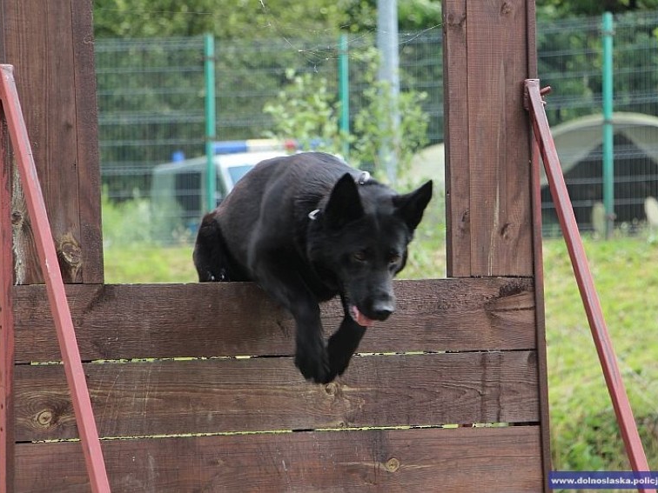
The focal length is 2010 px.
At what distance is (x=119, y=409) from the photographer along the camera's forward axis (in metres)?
6.76

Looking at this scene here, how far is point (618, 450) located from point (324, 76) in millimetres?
8273

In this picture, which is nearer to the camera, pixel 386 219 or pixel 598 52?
pixel 386 219

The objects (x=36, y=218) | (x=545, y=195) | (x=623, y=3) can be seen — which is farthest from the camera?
(x=623, y=3)

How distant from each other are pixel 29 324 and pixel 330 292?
1.05m

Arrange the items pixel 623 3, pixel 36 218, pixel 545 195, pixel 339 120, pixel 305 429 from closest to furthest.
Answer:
pixel 36 218, pixel 305 429, pixel 339 120, pixel 545 195, pixel 623 3

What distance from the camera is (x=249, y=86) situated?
72.7ft

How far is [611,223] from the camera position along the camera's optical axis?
21.0 metres

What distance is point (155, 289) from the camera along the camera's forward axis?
687 cm

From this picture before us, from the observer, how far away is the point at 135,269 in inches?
753

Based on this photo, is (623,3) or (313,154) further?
(623,3)

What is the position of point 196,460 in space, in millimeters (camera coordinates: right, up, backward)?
(-453, -731, -6872)

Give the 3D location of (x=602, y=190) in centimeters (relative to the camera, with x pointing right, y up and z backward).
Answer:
(295, 60, -2171)

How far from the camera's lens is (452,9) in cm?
748

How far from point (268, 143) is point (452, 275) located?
1411 centimetres

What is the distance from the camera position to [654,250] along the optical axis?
63.5 ft

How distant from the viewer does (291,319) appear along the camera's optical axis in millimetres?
7110

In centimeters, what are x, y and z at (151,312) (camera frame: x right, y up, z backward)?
(-60, -23, -686)

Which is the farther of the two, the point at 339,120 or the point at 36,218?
the point at 339,120

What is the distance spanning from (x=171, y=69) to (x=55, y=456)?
1443 centimetres

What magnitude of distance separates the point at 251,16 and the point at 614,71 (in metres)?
18.4

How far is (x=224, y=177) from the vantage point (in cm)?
2044

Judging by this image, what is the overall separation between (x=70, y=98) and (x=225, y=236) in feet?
4.01
